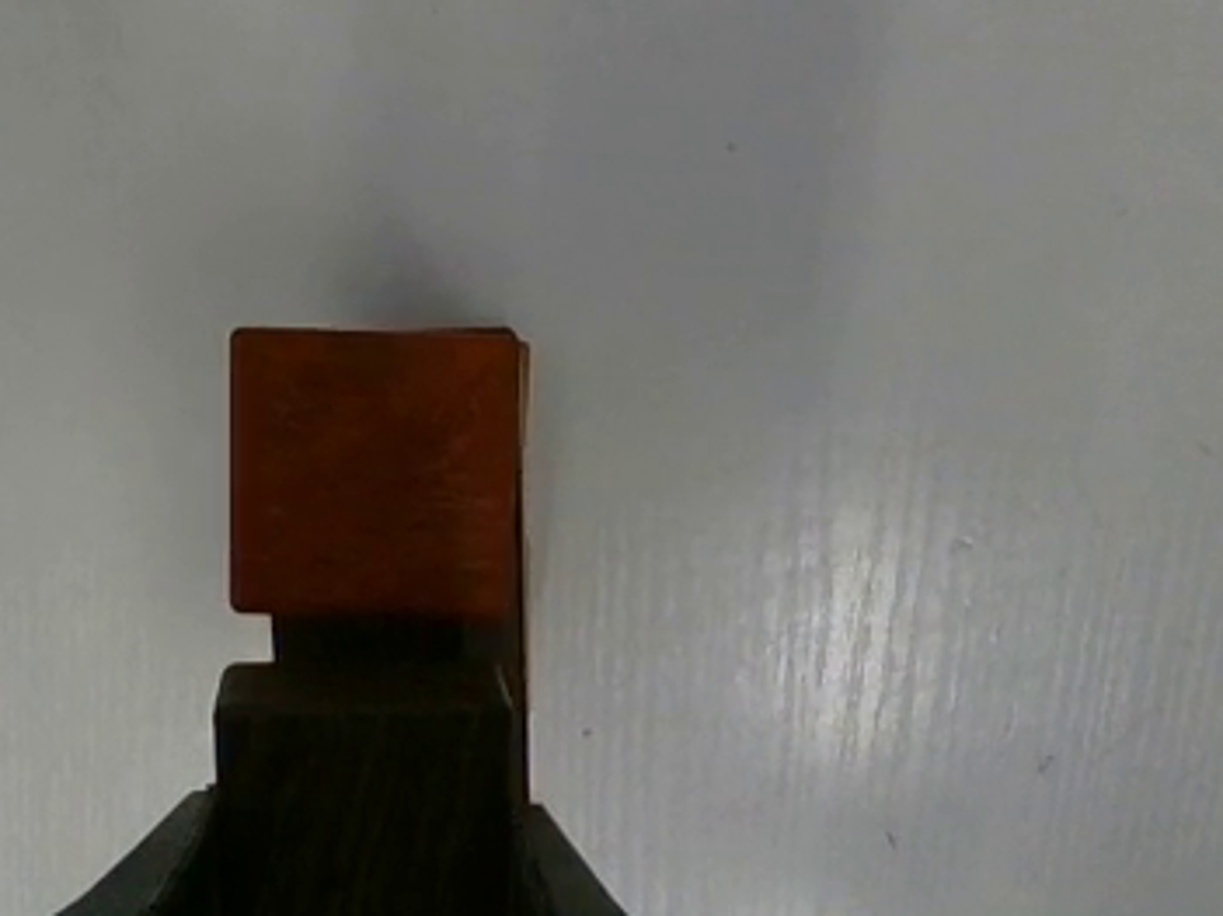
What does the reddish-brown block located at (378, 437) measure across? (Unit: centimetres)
3.0 cm
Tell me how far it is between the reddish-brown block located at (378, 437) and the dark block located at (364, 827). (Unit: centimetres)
4.1 cm
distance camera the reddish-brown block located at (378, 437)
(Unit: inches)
5.6 in
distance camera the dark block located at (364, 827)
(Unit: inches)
5.6 in
